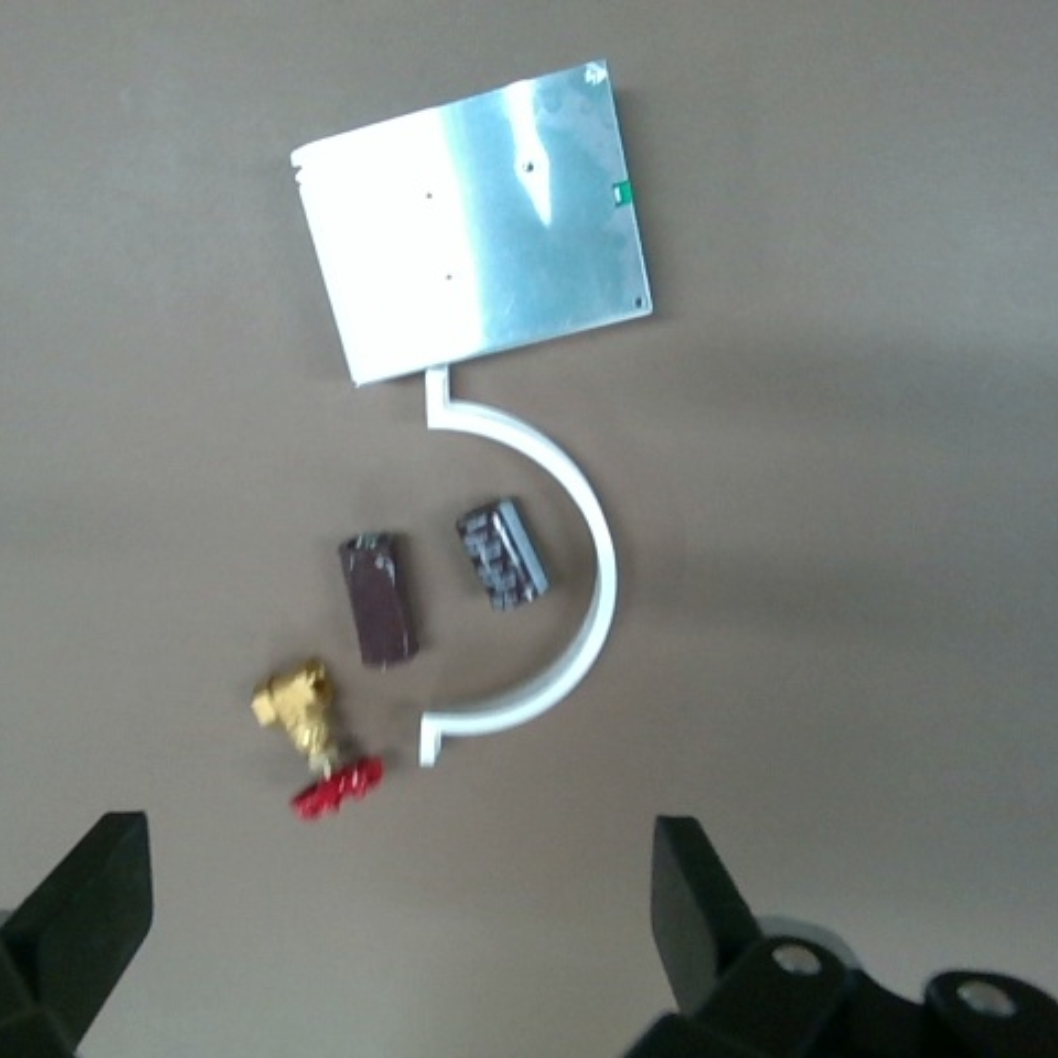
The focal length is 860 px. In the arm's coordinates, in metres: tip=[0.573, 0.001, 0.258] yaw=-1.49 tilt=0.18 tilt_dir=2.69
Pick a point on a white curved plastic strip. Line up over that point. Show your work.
White curved plastic strip: pixel (523, 704)
Where the gripper would land: (480, 542)
Gap right in the image ≈ 0.020 m
Gap up in the image ≈ -0.083 m
Image right, in the arm's axes = (cos(yaw), sin(yaw)) = (cos(-1.49), sin(-1.49)) = (0.081, -0.997)
Image up, in the arm's axes = (-sin(yaw), cos(yaw)) = (0.997, 0.081)
Move = gap right × image right + gap up × image up = 0.020 × (0.081, -0.997) + (-0.083) × (0.997, 0.081) = (-0.081, -0.027) m
Goal = tip + move = (0.573, 0.001) + (-0.081, -0.027) = (0.492, -0.026) m
Distance to move = √((-0.081)² + (-0.027)²) = 0.085 m
Already lined up (within 0.02 m)? 0.085 ≥ 0.02, so no
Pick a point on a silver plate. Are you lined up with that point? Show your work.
Silver plate: pixel (474, 221)
Where the gripper would land: (480, 542)
Gap right in the image ≈ 0.001 m
Gap up in the image ≈ 0.141 m
Image right, in the arm's axes = (cos(yaw), sin(yaw)) = (cos(-1.49), sin(-1.49)) = (0.081, -0.997)
Image up, in the arm's axes = (-sin(yaw), cos(yaw)) = (0.997, 0.081)
Move = gap right × image right + gap up × image up = 0.001 × (0.081, -0.997) + 0.141 × (0.997, 0.081) = (0.141, 0.010) m
Goal = tip + move = (0.573, 0.001) + (0.141, 0.010) = (0.714, 0.011) m
Distance to move = √(0.141² + 0.010²) = 0.141 m
Lined up (within 0.02 m)? 0.141 ≥ 0.02, so no
